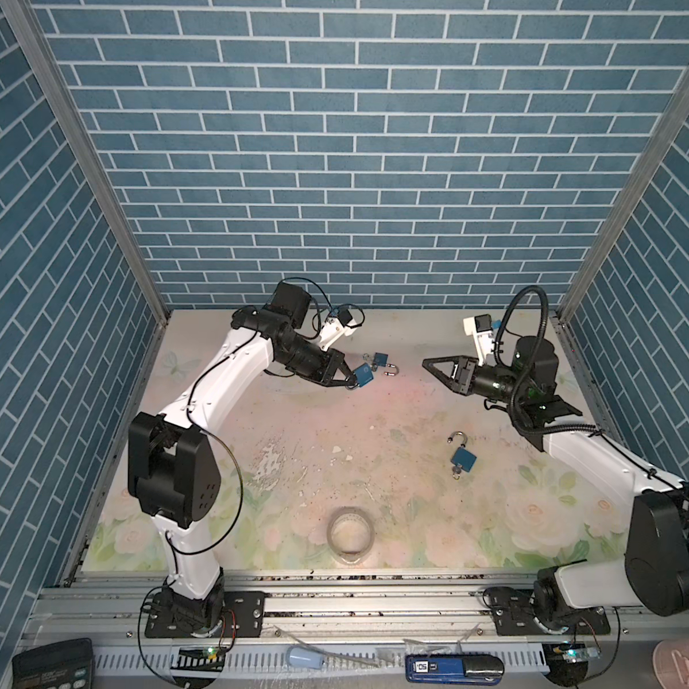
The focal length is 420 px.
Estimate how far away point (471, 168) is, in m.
0.935
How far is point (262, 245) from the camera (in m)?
1.094
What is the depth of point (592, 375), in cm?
115.8
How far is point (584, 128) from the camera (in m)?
0.876
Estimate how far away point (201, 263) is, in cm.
113.7
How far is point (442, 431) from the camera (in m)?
0.998
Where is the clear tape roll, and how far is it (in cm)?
(351, 530), 84.8 cm
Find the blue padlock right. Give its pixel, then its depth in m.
(462, 459), 0.942 m
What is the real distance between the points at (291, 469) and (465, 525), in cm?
38.1
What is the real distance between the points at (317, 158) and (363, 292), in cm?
41.3
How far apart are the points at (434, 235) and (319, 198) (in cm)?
30.5
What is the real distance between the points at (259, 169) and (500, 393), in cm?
69.6
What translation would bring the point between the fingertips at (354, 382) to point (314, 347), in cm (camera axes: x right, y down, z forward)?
-7.2, -6.6, -7.2
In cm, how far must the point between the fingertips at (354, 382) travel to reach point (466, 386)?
21.2
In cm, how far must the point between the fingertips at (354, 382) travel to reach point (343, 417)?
22.4
